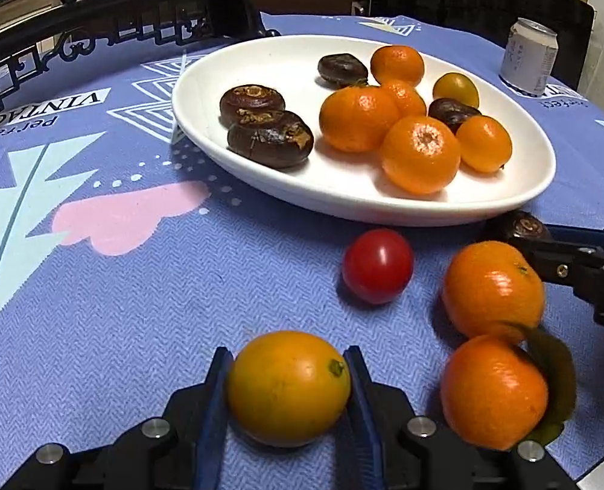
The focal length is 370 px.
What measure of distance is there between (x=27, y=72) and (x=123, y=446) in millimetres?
346

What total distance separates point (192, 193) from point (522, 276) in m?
0.163

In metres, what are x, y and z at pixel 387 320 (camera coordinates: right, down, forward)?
(0.035, 0.031, 0.147)

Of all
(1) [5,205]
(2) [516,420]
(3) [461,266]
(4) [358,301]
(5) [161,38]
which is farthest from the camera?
(5) [161,38]

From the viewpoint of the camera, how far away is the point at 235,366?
106mm

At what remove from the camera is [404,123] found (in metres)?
0.174

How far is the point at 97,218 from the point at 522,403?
0.205 meters

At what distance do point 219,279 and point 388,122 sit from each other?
0.398 feet

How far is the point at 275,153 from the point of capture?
0.601 ft

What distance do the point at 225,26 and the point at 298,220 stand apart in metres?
0.314

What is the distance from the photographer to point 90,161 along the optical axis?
0.692 ft

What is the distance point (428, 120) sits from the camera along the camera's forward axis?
17.4 centimetres

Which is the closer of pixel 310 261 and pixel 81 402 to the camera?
pixel 81 402

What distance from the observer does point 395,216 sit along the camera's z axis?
0.149 m

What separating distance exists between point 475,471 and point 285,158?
0.159 meters

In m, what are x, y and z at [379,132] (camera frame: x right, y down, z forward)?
(0.042, -0.061, 0.191)

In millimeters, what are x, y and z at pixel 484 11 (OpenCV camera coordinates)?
(1049, -1354, 1630)

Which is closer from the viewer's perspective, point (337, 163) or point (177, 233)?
point (177, 233)

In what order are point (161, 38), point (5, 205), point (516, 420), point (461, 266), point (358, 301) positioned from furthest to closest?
1. point (161, 38)
2. point (5, 205)
3. point (358, 301)
4. point (461, 266)
5. point (516, 420)

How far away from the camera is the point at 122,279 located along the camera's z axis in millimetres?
151

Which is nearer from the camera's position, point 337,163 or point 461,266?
point 461,266

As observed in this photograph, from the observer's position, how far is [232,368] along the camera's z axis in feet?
0.353

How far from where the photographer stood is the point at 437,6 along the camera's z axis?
6.336 ft
